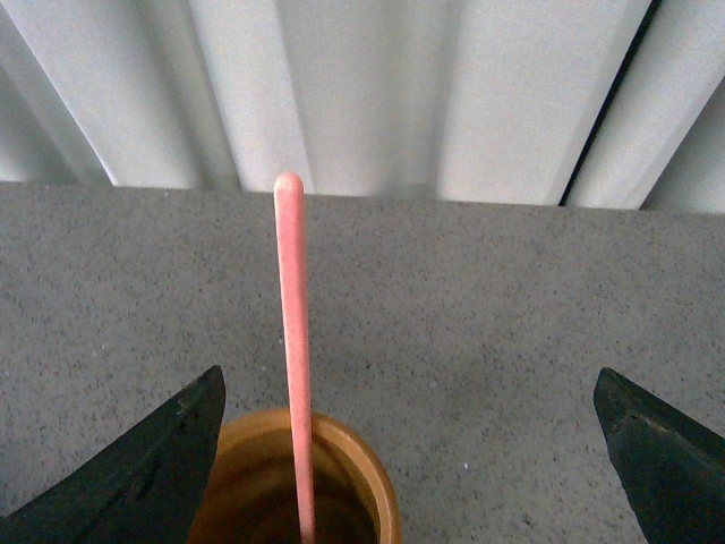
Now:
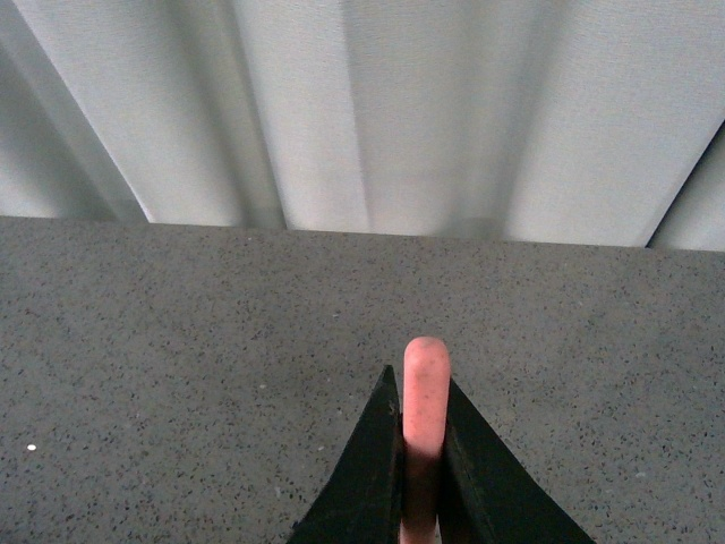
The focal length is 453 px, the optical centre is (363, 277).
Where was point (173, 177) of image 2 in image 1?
[135, 141]
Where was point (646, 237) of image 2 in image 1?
[556, 194]
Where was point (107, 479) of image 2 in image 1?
[75, 398]
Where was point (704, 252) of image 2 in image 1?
[603, 209]
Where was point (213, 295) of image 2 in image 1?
[172, 246]
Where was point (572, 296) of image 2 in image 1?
[488, 245]
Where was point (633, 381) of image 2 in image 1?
[532, 312]
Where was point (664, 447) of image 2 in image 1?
[551, 361]
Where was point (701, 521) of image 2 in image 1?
[573, 415]
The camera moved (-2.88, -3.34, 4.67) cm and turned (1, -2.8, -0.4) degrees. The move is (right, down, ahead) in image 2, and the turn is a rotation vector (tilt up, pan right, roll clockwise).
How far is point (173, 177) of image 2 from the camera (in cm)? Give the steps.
In image 1: (135, 141)
Lens distortion: small
Without the rotation = (135, 141) rotated by (-1, 2.8, 0.4) degrees = (164, 151)
Disparity in y = 151 − 177 = -26 px
Pixels from centre = 151 − 277 = -126 px
Depth = (focal length × move down − pixels from centre × move ahead) / disparity = (453 × (-3.34) − (-126) × 4.67) / (-26) = (-1513.02 − (-588.42)) / (-26) = -924.6 / (-26) = 35.6 cm
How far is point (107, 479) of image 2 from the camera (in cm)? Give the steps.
In image 1: (75, 398)
Lens distortion: small
Without the rotation = (75, 398) rotated by (-1, 2.8, 0.4) degrees = (103, 401)
Disparity in y = 401 − 479 = -78 px
Pixels from centre = 401 − 277 = 124 px
Depth = (focal length × move down − pixels from centre × move ahead) / disparity = (453 × (-3.34) − 124 × 4.67) / (-78) = (-1513.02 − 579.08) / (-78) = -2092.1 / (-78) = 26.8 cm
